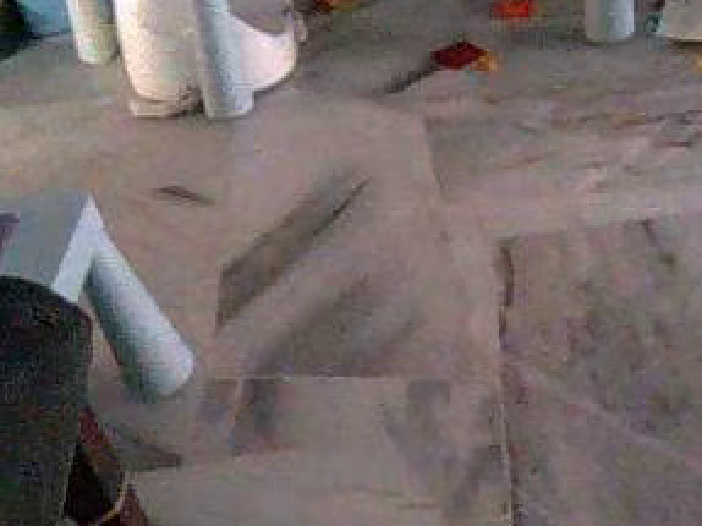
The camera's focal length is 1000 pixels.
(1) The spot at (328, 270) is how far from the camera? Use centimeters. Number only.
Solution: 129.0
(2) Distance of the spot at (615, 404) from the lens? Use centimeters. Number only.
Solution: 105.2
(3) quick check: the spot at (64, 243) or the spot at (446, 336) closer to cam?
Solution: spot at (64, 243)
(4) Let me know the depth of the spot at (475, 468). Use centimeters. Number only.
Solution: 101.5
